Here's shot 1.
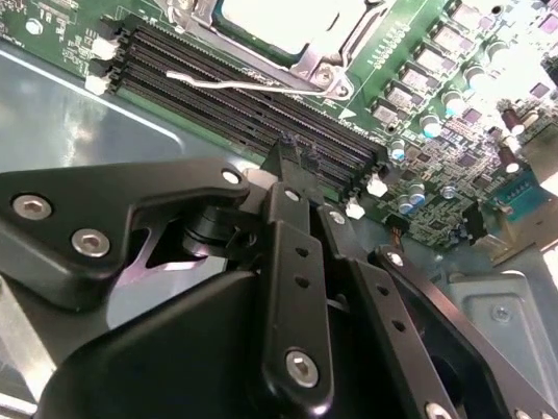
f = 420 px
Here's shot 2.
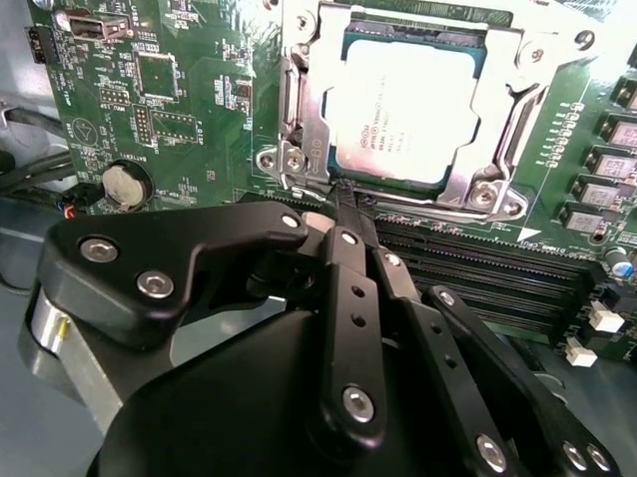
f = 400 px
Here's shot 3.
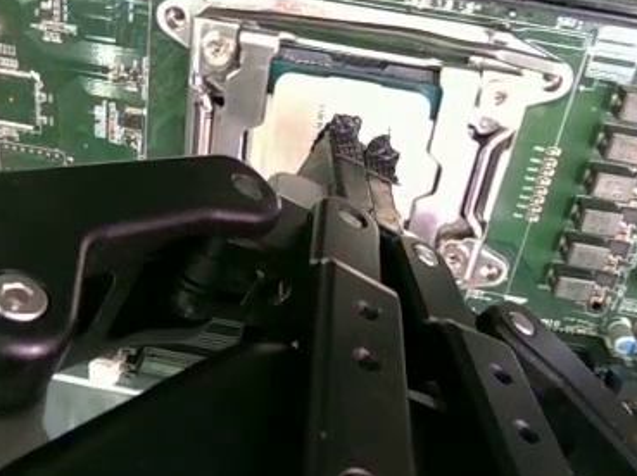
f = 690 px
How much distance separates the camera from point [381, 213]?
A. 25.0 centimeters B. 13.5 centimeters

B

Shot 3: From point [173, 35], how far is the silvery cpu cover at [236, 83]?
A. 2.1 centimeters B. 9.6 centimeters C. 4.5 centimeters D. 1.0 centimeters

A

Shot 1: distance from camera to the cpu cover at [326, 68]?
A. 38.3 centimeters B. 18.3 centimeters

B

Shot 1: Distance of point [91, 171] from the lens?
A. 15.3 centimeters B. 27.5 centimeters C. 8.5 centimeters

C

